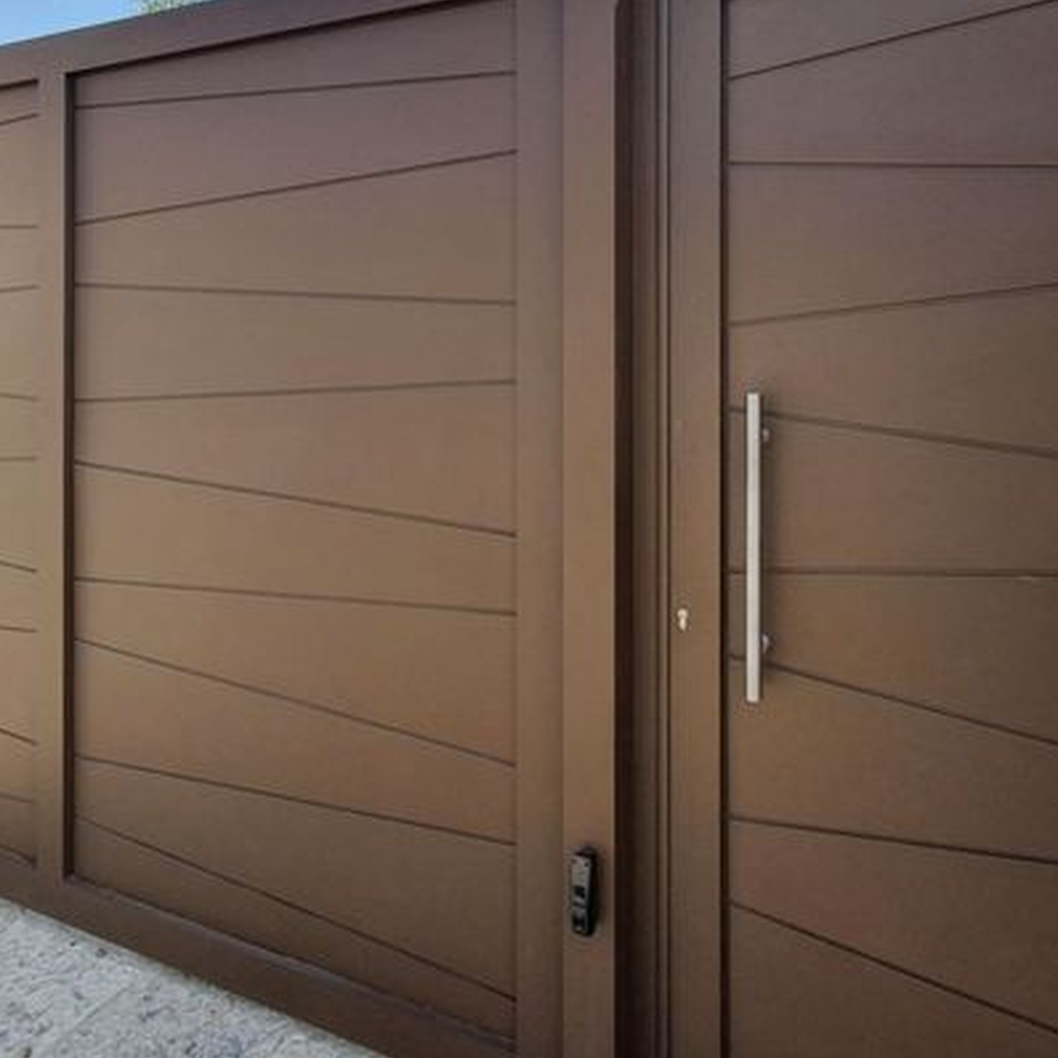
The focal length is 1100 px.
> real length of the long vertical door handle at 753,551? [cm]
Roughly 53 cm.
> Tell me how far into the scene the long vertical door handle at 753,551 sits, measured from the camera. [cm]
The long vertical door handle at 753,551 sits about 185 cm away.
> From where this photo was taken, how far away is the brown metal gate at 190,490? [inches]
98 in or so.
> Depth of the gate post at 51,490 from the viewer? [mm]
Its depth is about 2663 mm.
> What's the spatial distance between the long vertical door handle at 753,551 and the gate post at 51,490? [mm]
My estimate is 1811 mm.
